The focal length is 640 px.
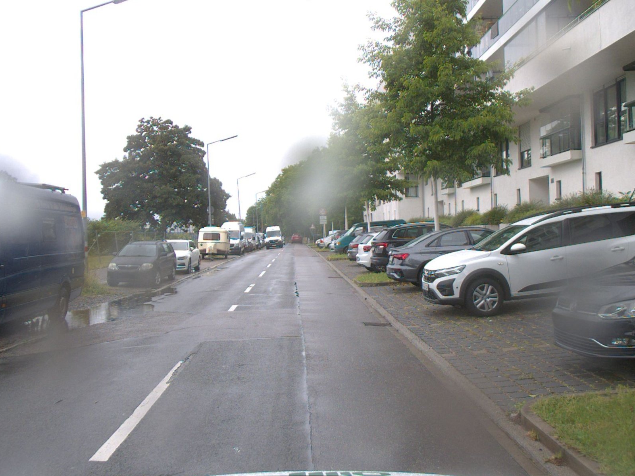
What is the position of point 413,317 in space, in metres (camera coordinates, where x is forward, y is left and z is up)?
(12.12, -1.81, -1.43)

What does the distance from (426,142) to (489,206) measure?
988 inches

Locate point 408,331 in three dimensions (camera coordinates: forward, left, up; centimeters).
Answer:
(1064, -151, -147)

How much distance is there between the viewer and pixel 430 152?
18249 millimetres

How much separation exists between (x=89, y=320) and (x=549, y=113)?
2314 cm

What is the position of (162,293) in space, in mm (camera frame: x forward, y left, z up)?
(20896, 5055, -1729)

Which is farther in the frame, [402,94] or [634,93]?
[634,93]

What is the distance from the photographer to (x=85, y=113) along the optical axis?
65.0 feet

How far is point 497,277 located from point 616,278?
405 cm

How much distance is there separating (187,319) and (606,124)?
20.4 metres

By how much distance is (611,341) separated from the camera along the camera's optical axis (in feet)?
20.3

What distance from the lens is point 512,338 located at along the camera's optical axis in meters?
9.13

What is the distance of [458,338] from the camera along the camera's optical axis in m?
9.39

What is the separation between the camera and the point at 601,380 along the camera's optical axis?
6430 millimetres

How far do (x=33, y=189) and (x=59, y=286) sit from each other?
2.01m

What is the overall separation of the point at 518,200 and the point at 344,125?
10588mm

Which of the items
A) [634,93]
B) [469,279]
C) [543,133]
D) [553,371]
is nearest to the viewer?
[553,371]

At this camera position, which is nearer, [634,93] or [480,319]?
[480,319]

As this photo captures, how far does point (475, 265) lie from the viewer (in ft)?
36.2

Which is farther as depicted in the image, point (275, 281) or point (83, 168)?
point (275, 281)

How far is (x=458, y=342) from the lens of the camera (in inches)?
354

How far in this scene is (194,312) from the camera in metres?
13.9

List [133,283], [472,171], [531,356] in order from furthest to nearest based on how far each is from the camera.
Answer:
1. [133,283]
2. [472,171]
3. [531,356]
